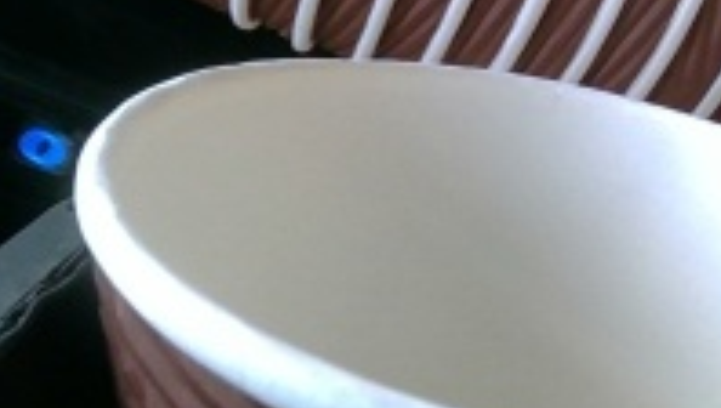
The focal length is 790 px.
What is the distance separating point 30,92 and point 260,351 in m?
1.519

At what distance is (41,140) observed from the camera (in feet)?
4.800

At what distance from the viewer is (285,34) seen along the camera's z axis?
0.177 meters

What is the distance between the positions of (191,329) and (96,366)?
0.028 metres

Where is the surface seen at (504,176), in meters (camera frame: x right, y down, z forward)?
(0.020, -0.004, 0.105)

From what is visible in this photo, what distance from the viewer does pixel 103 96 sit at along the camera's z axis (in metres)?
1.490

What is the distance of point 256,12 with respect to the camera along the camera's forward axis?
173 millimetres

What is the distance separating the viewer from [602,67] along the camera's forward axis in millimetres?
153

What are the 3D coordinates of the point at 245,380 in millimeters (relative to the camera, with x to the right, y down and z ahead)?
(-7, 10, 49)

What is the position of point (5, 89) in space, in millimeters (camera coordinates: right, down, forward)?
(-601, -200, 1448)

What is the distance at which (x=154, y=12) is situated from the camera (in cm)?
143.5

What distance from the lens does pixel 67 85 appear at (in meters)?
1.483

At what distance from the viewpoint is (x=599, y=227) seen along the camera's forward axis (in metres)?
0.102

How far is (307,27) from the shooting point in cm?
16.7
